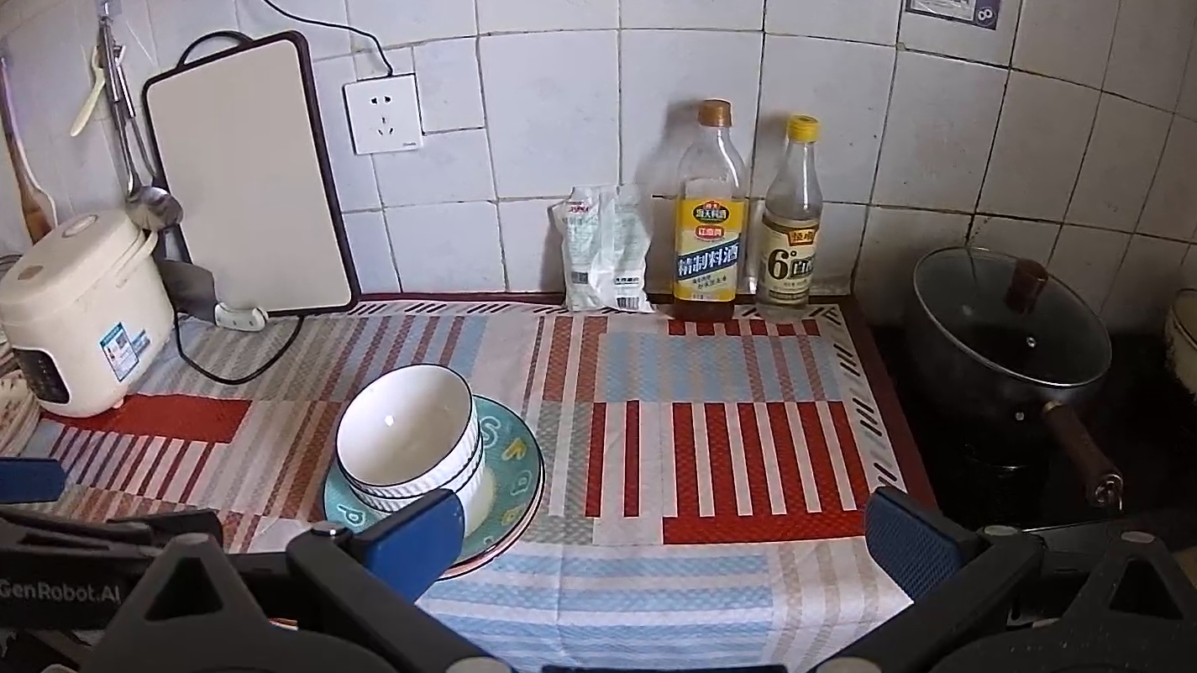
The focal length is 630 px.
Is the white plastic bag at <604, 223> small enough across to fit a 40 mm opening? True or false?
false
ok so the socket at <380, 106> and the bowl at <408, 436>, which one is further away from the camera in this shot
the socket
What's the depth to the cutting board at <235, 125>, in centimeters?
59.5 cm
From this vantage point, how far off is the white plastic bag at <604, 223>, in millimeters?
723 mm
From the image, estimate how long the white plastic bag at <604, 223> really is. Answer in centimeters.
14.3 cm
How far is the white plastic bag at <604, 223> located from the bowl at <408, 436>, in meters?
0.353 m
